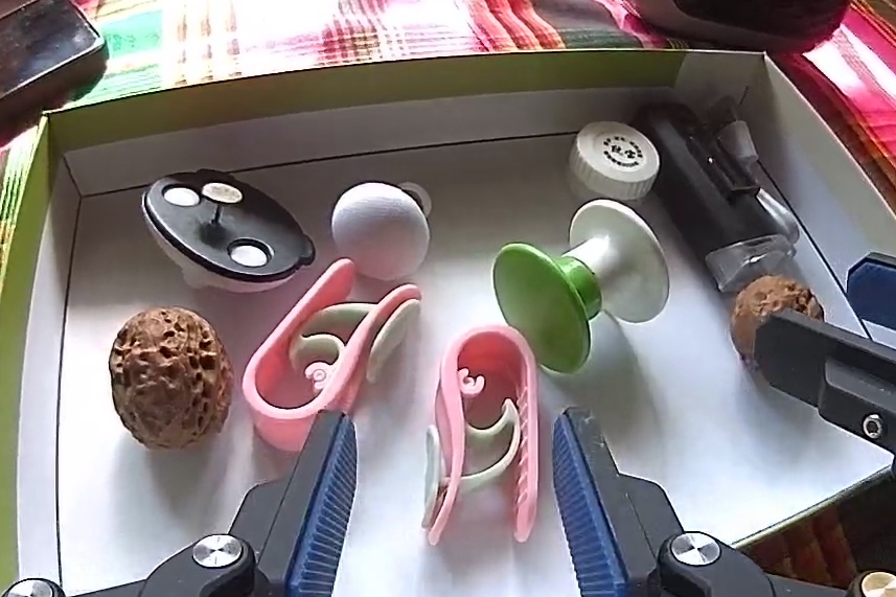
<question>Approaching the white round cap at (617, 163) to sweep it apart from the white ball: come at it from the right or left, in camera terms?
(A) left
(B) right</question>
<answer>A</answer>
<question>Which half of the frame is the better place to drop a tool that must not touch the white round cap at (617, 163), right or left?
(A) right
(B) left</question>
<answer>B</answer>
